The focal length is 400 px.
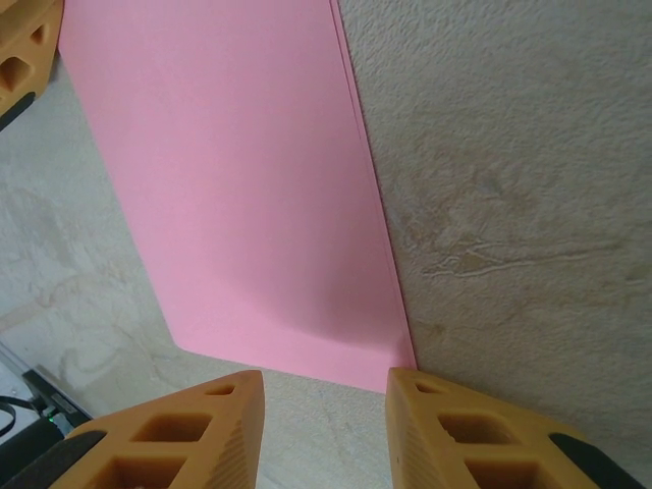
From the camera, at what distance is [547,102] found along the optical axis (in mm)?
55

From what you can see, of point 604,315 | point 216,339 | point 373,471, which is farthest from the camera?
point 216,339

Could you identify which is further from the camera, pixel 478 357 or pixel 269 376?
pixel 269 376

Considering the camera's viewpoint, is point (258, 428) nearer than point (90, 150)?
Yes

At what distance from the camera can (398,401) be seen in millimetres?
82

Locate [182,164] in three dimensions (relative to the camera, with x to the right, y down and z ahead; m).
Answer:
(-0.039, -0.021, 0.110)

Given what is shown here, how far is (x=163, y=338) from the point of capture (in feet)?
0.570

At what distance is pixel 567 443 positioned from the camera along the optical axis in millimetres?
60

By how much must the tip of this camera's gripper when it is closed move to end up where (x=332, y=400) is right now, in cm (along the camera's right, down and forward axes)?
(0.2, 1.3, 2.3)

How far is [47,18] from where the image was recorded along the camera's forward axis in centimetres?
10.9

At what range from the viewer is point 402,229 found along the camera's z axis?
0.253 ft

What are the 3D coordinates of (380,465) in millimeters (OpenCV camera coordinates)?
(17, 65, 117)

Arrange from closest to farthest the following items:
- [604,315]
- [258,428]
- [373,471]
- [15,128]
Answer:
[604,315] < [258,428] < [373,471] < [15,128]

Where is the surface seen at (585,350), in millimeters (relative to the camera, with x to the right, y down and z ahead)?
(44, 18, 66)

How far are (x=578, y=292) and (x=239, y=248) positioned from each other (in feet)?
0.261

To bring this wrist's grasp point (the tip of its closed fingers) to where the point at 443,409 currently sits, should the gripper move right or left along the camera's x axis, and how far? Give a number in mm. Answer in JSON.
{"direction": "right", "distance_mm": 21}

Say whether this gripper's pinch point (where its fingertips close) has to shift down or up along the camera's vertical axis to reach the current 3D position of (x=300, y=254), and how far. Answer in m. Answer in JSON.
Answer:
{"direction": "up", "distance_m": 0.031}

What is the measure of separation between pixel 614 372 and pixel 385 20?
6.8cm

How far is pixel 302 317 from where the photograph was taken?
108 millimetres

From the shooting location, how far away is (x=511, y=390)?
79 millimetres

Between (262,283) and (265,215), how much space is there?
0.022 meters

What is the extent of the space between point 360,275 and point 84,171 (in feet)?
0.390

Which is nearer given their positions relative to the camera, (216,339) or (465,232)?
(465,232)

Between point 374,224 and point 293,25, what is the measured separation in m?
0.040

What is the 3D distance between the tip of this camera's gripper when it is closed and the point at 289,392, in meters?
0.040

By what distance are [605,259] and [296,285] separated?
0.066m

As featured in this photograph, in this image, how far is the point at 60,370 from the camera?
1.140 ft
